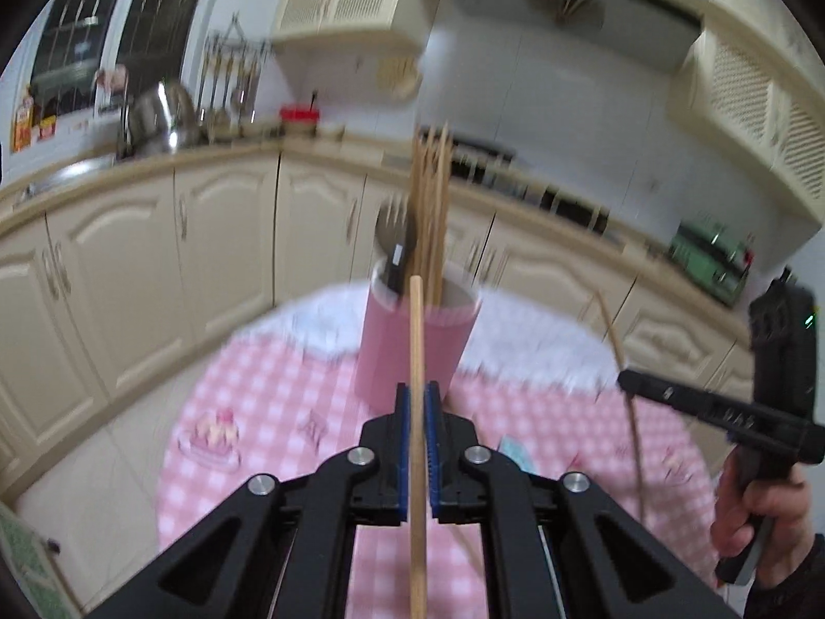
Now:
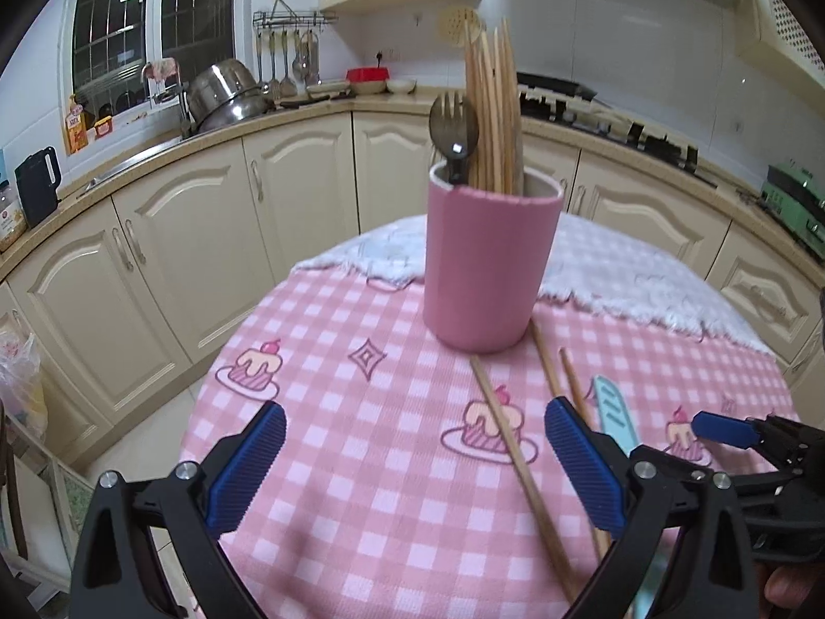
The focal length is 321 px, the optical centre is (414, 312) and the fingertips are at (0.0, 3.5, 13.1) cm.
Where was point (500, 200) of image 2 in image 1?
[432, 318]
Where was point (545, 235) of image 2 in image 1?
[461, 339]
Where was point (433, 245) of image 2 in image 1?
[371, 343]
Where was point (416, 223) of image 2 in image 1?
[341, 296]
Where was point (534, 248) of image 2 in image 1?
[452, 349]
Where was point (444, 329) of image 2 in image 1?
[375, 401]
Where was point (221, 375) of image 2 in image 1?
[183, 442]
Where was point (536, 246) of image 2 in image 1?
[456, 344]
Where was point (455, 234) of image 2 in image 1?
[390, 339]
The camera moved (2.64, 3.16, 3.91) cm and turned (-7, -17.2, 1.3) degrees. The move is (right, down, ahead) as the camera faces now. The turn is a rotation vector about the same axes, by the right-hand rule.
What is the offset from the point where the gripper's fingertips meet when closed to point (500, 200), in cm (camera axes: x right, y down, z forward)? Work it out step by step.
Same point in image 1: (432, 318)
Lens distortion: too large to triangulate
Depth by eye ≈ 14.1 cm
Right of the camera ≈ 4.0 cm
Down from the camera ≈ -5.3 cm
From the fingertips = (right, down, depth) - fingertips = (4.0, -5.3, 14.1) - (0.0, 3.5, 13.1) = (4.0, -8.8, 1.0) cm
Would closing now pinch that exact spot? no
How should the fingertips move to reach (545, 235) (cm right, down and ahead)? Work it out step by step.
Same point in image 1: (461, 339)
Lens distortion: too large to triangulate
Depth by eye ≈ 16.0 cm
Right of the camera ≈ 7.1 cm
Down from the camera ≈ -4.2 cm
From the fingertips = (right, down, depth) - fingertips = (7.1, -4.2, 16.0) - (0.0, 3.5, 13.1) = (7.1, -7.7, 2.9) cm
Would closing now pinch that exact spot? no
